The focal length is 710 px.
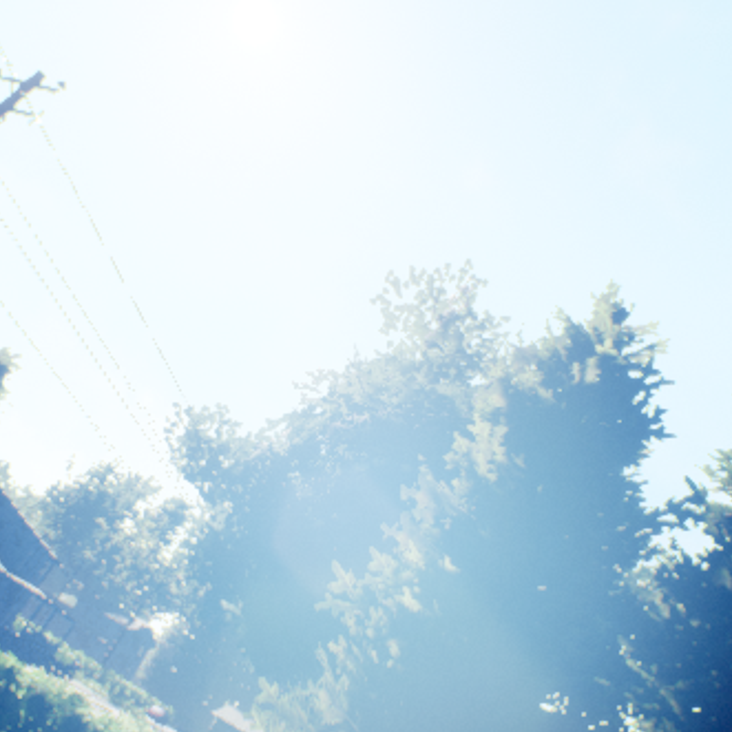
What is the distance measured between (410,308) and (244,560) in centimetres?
1403

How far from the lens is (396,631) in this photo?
959 centimetres

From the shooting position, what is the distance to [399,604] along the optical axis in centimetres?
1035

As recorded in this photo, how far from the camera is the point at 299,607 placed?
2400 centimetres

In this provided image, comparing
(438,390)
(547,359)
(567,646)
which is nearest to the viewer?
(567,646)

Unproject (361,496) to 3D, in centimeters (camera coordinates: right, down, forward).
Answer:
(-22, 493, 2579)

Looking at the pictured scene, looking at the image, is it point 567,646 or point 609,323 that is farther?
point 609,323

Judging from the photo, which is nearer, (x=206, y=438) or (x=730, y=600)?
(x=730, y=600)

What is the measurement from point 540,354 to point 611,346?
1649 mm

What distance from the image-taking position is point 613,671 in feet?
108

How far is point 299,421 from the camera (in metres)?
26.0

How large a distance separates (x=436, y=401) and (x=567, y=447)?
53.2 ft

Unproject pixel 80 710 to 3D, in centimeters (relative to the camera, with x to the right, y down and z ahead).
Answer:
(-524, 636, 1216)

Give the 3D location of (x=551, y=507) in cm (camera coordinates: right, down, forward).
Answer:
(266, 211, 1033)

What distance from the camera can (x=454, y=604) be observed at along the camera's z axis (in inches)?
392

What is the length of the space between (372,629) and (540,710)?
3126 mm

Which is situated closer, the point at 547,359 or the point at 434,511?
the point at 434,511

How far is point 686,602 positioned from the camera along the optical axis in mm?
10828

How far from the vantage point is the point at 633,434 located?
39.1 feet

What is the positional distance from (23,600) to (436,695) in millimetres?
65204

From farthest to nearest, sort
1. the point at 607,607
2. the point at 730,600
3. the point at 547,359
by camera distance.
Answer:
the point at 607,607, the point at 547,359, the point at 730,600

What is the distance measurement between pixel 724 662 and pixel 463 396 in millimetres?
20031

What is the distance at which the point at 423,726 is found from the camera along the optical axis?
905cm
